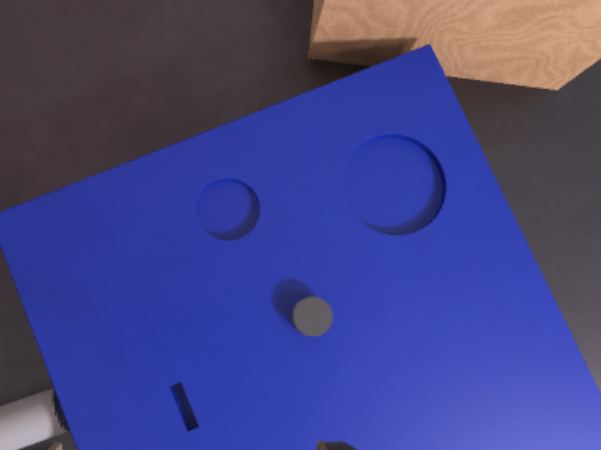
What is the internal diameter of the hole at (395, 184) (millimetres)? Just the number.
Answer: 47
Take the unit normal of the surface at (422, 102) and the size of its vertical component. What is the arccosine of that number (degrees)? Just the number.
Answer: 0
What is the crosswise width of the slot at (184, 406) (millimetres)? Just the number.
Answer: 5
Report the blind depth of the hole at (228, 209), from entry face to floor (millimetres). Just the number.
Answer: 4
